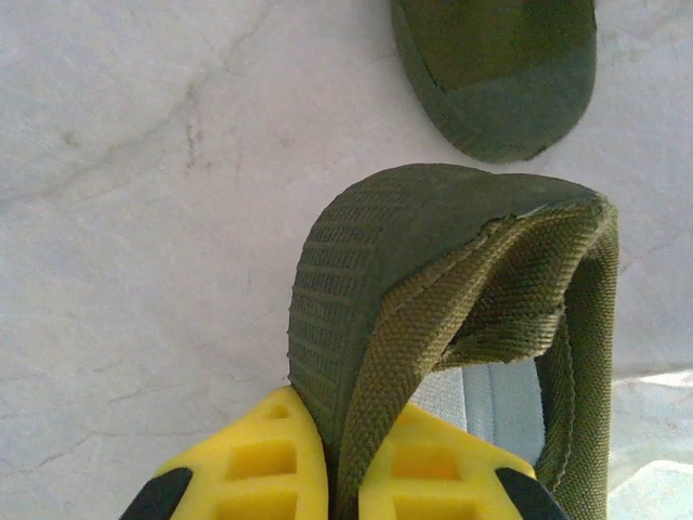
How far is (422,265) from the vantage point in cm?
6.3

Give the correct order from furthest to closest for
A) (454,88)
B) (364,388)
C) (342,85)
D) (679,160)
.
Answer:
(679,160) > (342,85) > (454,88) > (364,388)

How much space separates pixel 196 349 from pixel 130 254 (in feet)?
0.185

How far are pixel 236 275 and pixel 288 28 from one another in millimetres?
132

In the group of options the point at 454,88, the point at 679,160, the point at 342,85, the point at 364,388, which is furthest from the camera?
the point at 679,160

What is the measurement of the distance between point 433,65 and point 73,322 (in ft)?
0.683

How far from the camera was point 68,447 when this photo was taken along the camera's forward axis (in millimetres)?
199

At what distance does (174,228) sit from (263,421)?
0.155 metres

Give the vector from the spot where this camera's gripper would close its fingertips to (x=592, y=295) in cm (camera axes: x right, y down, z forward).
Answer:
(5.7, -2.7, 0.4)

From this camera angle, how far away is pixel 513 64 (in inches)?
7.59

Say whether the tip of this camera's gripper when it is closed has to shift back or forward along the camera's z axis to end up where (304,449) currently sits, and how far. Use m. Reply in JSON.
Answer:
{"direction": "back", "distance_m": 0.023}

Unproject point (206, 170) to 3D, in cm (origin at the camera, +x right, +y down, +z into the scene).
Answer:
(-6.7, -4.5, 21.3)

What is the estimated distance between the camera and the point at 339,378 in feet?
0.234

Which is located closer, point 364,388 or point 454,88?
point 364,388

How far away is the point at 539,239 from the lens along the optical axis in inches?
2.81

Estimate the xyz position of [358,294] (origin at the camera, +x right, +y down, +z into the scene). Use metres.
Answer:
(0.003, 0.006, 0.072)

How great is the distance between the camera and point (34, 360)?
0.199 m

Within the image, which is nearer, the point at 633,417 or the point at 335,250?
the point at 335,250

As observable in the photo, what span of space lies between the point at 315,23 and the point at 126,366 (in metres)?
0.199

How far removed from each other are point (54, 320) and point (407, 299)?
0.202 metres

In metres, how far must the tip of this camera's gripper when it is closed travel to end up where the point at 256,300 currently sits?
0.128

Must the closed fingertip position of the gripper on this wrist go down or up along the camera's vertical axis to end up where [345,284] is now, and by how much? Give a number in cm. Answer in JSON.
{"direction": "up", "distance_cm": 3.1}

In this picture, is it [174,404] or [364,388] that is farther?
[174,404]

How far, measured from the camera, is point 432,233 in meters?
0.067

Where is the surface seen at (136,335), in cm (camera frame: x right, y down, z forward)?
(-9.8, 3.6, 20.5)

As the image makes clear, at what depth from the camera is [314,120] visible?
22.1 centimetres

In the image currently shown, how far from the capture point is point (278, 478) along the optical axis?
0.062 m
